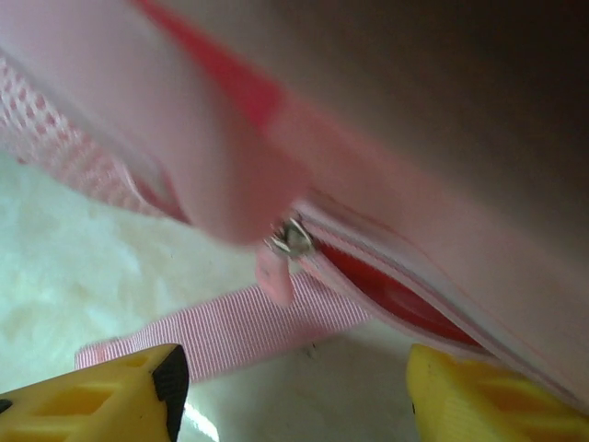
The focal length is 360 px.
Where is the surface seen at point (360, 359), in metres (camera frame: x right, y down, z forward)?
(0.022, 0.045, 0.122)

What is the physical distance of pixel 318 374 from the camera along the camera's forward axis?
0.123m

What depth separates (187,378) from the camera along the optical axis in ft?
0.316

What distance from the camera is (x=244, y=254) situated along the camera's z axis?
0.139 m

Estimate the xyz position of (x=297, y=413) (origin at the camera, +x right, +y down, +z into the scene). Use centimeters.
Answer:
(0.1, 6.3, 12.0)

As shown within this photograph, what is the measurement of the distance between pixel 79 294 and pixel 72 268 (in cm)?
1.2

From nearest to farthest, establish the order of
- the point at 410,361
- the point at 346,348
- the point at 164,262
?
the point at 410,361, the point at 346,348, the point at 164,262

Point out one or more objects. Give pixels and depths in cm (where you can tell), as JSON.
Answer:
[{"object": "pink strap", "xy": [221, 336], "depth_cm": 13.1}, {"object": "partly open zipper", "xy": [386, 286]}]

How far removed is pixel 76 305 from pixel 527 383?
0.501ft

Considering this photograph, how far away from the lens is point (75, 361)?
0.137 meters

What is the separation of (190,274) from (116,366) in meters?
0.064

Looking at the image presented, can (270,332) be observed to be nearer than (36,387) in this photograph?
No

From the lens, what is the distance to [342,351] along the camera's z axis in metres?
0.123

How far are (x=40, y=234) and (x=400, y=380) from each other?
15.9cm

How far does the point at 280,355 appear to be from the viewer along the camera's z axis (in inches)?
4.97

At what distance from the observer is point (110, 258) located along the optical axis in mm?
149

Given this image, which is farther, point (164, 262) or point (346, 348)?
point (164, 262)

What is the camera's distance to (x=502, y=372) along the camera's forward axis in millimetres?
73
